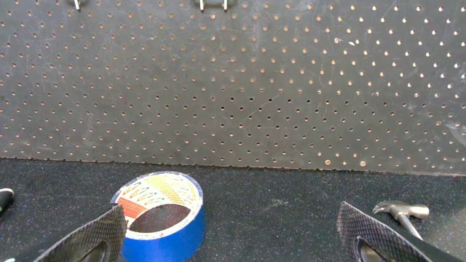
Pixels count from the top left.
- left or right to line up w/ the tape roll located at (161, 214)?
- That's left.
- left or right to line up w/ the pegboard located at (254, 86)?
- That's right.
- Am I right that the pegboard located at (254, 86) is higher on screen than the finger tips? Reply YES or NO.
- YES.
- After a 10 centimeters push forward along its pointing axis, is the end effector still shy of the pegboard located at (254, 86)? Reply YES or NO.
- YES
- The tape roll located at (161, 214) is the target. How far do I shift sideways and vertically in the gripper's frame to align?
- You'd move 3.4 inches left and 5.7 inches down.
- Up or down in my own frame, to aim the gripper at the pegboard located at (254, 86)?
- The gripper should go down.
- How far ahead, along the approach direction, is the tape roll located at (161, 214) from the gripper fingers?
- Approximately 5.1 inches.
